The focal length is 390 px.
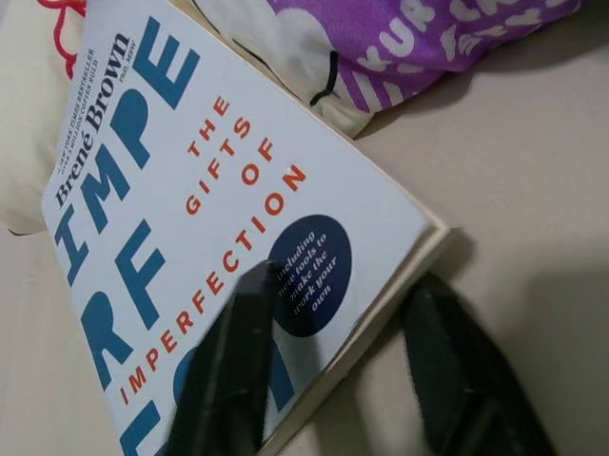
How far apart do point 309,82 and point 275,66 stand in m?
0.01

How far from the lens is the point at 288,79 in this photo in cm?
12.2

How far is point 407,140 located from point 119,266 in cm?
12.4

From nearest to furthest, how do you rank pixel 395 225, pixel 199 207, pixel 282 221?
pixel 395 225
pixel 282 221
pixel 199 207

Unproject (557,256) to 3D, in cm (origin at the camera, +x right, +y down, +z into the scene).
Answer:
(5.9, 0.8, 9.0)

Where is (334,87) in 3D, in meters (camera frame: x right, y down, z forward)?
(0.009, -0.042, 0.121)

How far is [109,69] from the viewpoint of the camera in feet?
0.60

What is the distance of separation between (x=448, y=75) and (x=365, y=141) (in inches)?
1.30

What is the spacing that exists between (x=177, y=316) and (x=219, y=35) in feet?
0.33

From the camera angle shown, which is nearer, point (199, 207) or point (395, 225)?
point (395, 225)

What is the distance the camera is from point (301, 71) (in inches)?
4.69

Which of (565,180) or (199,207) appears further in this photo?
(199,207)

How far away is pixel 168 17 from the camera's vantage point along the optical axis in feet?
0.51

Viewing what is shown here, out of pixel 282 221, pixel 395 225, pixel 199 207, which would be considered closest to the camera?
pixel 395 225

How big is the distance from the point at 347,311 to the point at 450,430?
0.105ft

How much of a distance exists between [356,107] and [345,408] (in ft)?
0.30

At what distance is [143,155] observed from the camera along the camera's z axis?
0.16 m

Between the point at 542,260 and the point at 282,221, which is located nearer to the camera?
the point at 542,260

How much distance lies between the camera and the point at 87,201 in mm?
186

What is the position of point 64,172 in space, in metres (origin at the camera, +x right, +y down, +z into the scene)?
(-0.129, -0.027, 0.207)

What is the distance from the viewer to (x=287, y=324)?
0.10 meters

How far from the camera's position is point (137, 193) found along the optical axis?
0.16m

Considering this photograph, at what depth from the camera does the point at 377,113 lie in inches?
5.38
